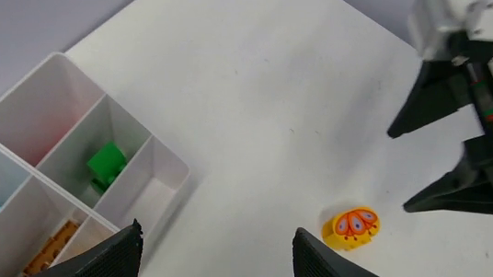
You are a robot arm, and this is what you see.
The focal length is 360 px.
Input: If an object at the centre and the tray at pixel (x=168, y=172) were listed from left to right, would the tray at pixel (x=168, y=172) be listed before or after the centre object?
Output: Before
Input: To look directly at the tray at pixel (x=168, y=172), should a person sharing the camera's viewpoint turn right or left?
Output: Left
